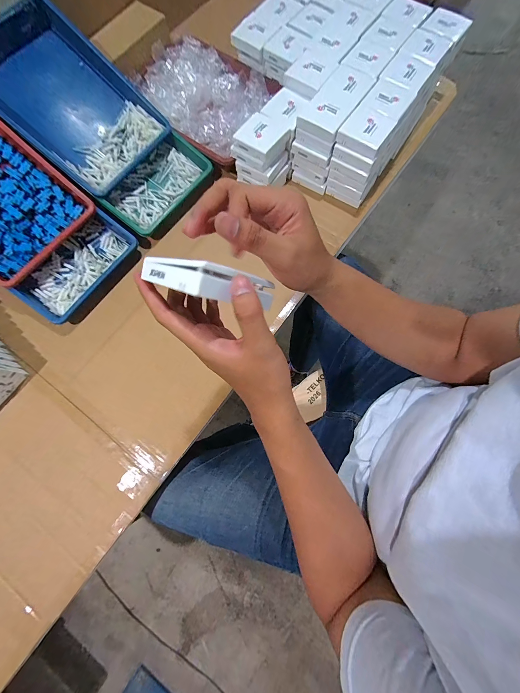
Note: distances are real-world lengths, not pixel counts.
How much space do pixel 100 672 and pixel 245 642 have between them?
0.559 m

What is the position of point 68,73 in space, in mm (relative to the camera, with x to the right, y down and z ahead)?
(-399, -569, 553)

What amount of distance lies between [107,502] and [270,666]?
1059 millimetres

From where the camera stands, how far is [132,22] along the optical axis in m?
0.617

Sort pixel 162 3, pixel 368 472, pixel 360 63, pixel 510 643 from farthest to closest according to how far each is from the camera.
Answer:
1. pixel 162 3
2. pixel 360 63
3. pixel 368 472
4. pixel 510 643

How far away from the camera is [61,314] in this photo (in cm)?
54.1

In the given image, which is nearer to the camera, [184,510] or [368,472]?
[368,472]

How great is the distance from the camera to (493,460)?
22.8 centimetres

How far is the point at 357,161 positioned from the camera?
53.0 centimetres

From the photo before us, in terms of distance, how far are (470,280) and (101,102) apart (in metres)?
1.675

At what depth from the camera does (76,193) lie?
54.2cm

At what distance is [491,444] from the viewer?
237mm

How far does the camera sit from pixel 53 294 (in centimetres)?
54.8

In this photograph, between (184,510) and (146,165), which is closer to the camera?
(184,510)

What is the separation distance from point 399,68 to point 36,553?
1.149m

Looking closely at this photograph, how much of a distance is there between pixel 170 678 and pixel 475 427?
1.465m

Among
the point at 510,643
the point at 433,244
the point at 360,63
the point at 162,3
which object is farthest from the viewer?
the point at 433,244

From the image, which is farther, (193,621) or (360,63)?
(193,621)

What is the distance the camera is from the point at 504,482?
21.3 centimetres

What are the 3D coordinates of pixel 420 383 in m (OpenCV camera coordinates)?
(0.250, 0.057, 0.413)

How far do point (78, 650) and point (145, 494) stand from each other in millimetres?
1150

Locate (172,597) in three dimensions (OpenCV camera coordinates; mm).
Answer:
(-350, 998, 1057)

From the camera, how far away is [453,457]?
0.827 ft
